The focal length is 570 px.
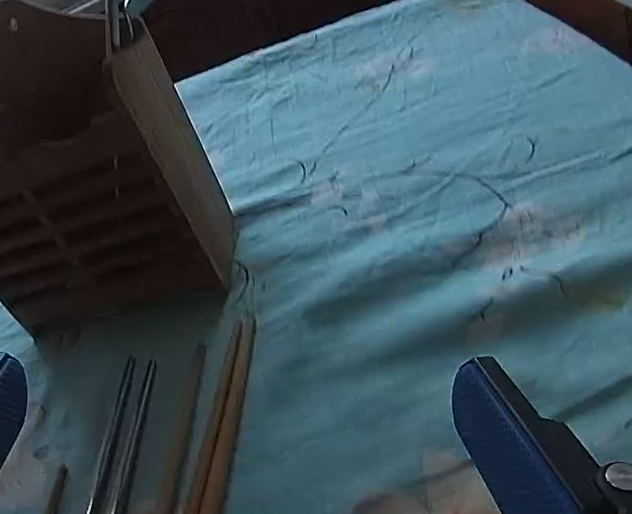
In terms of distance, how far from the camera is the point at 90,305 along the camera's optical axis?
306mm

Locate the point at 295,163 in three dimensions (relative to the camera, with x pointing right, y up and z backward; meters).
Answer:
(-0.013, 0.063, -0.377)

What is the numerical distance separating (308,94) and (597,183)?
0.851 feet

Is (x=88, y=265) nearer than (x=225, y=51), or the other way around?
(x=88, y=265)

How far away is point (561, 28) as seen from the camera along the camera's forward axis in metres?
0.404

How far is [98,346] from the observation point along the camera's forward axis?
29.7 cm

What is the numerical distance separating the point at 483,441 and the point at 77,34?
0.270 m

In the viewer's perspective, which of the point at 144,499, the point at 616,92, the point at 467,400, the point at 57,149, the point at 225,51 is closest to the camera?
the point at 467,400

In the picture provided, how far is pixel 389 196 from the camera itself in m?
0.314

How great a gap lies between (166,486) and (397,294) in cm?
13.2

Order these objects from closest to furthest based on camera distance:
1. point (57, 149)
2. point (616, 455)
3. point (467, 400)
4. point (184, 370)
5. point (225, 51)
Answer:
point (467, 400) → point (616, 455) → point (57, 149) → point (184, 370) → point (225, 51)

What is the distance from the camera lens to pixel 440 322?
0.778 feet

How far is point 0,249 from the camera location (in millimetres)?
278

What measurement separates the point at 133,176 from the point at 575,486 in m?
0.229

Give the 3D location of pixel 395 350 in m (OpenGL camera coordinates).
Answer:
(0.034, -0.040, -0.236)

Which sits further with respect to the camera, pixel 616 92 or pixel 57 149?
pixel 616 92

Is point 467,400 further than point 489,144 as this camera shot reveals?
No

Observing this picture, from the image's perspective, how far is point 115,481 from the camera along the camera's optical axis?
0.736 feet

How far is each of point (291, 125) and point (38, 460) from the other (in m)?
0.295

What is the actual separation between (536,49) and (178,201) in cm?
29.8

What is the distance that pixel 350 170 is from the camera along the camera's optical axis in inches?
13.69

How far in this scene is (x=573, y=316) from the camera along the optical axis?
0.703ft

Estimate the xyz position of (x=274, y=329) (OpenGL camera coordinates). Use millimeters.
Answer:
(-19, -35, -268)
